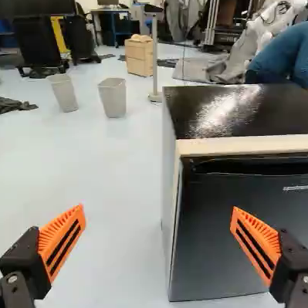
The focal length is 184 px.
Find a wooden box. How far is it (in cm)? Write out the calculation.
Pixel: (138, 56)
Edge pixels: (139, 41), (139, 74)
Apparent span = 74 − 41 = 33 px
True span ≈ 54.3 cm
Distance from the camera = focal length × true span / apparent span = 184 × 54.3 / 33 = 302.8 cm
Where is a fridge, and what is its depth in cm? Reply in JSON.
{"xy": [214, 231], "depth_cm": 44.3}
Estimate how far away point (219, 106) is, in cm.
49.6
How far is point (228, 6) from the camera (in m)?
4.257
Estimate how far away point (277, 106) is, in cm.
49.1
